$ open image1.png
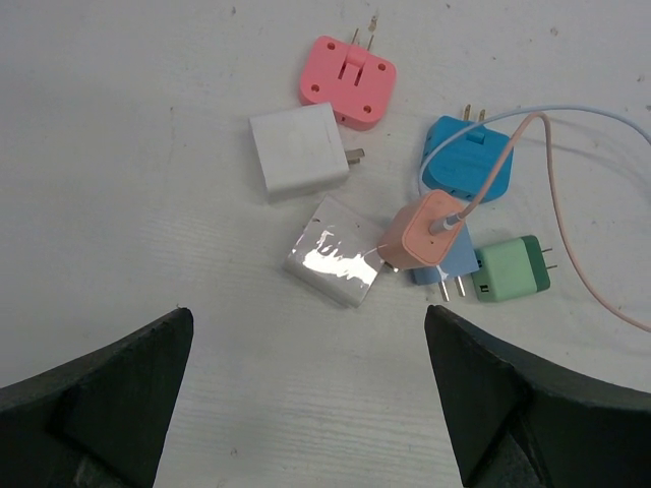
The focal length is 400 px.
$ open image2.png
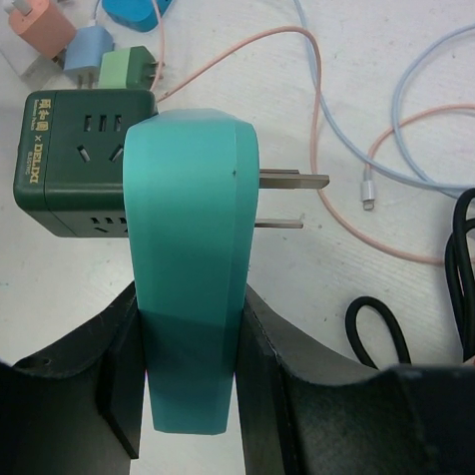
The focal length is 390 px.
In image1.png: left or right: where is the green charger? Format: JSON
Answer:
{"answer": "right"}
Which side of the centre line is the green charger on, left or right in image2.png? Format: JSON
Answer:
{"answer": "left"}
